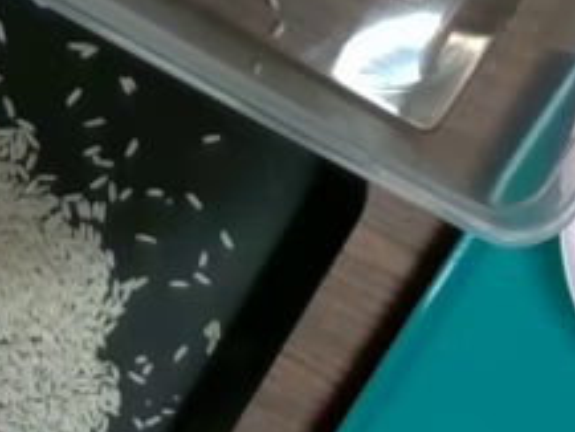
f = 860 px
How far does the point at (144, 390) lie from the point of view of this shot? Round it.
31 cm
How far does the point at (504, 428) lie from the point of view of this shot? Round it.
33 cm
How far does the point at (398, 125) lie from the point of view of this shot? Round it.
30 cm
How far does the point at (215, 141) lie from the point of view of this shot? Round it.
30 cm
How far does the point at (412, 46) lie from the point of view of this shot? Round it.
30 cm
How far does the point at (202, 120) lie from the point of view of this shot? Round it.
29 cm
